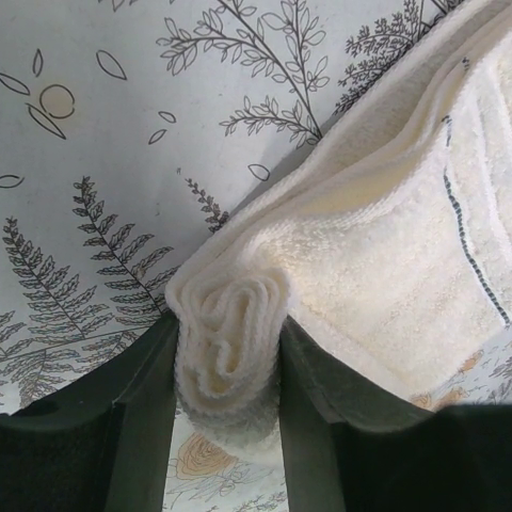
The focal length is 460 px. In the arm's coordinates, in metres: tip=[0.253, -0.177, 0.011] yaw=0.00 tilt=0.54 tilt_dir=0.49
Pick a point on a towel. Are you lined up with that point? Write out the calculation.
Towel: at (460, 205)
Spot straight below the gripper: (226, 320)
Offset right in the image ≈ 0.094 m
Offset up in the image ≈ 0.021 m
Image right, in the arm's axes = (cos(yaw), sin(yaw)) = (cos(0.00), sin(0.00)) = (1.000, 0.000)
Image up, in the arm's axes = (-sin(yaw), cos(yaw)) = (0.000, 1.000)
Move = offset right · image right + offset up · image up = 0.094 · (1.000, 0.000) + 0.021 · (0.000, 1.000) = (0.094, 0.021) m
Goal = tip + move = (0.253, -0.177) + (0.094, 0.021) = (0.347, -0.156) m
Length of the move = √(0.094² + 0.021²) = 0.096 m
Lined up (within 0.02 m)? 0.096 ≥ 0.02, so no
